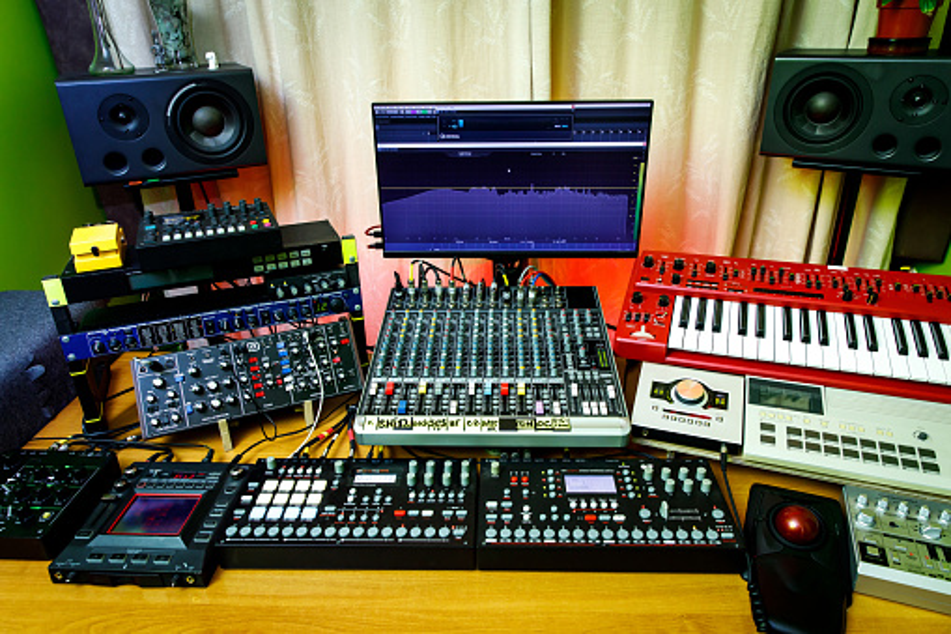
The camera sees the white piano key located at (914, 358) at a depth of 1.41 metres.
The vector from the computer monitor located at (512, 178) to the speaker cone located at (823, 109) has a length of 0.58 metres.
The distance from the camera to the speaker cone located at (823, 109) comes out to 1.59 metres.
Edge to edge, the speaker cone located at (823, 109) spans 0.18 metres.
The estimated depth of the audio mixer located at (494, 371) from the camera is 1.43 metres.
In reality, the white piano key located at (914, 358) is 0.02 metres wide.
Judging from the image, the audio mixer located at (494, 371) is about 0.40 metres long.
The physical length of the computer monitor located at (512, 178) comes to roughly 0.49 metres.
